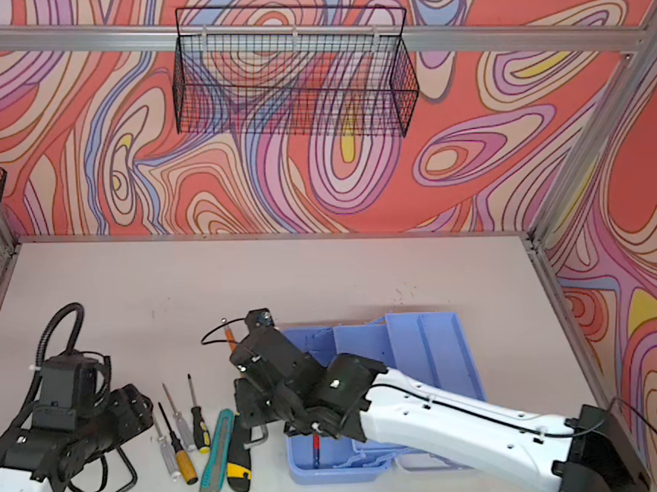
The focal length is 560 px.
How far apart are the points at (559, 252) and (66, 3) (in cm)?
110.2
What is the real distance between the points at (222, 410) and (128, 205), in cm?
51.9
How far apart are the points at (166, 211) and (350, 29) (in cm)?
53.1
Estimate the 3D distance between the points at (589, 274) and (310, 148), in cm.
61.2
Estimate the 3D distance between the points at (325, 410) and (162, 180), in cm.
75.3
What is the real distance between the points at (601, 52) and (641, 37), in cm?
6.0
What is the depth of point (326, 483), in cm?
88.7
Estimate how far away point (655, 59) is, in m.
0.93
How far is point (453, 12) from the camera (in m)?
0.93
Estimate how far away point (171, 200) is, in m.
1.21
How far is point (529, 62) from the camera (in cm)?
99.3
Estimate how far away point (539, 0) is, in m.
0.91
